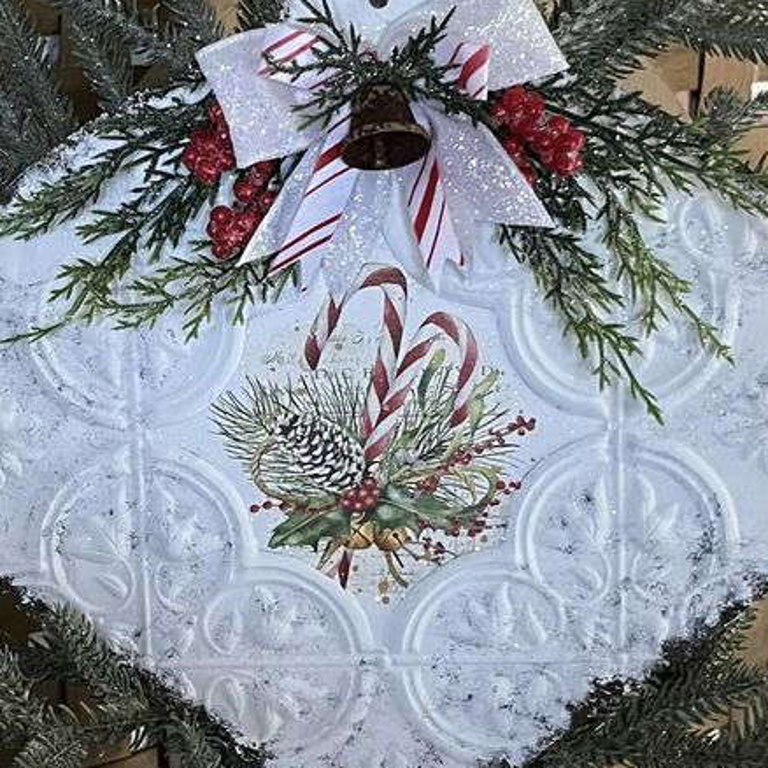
[request] What is the distance between the camera and the white glitter bow near 430,184 (cm)? Digits only.
[reply] 83.1
[request] Camera-to-red and white striped ribbon near 342,177 range (cm)? Digits only.
[reply] 83.0
[request] The white christmas ornament near 393,484 is how far from the camera (cm)? Digits only.
[reply] 85.5
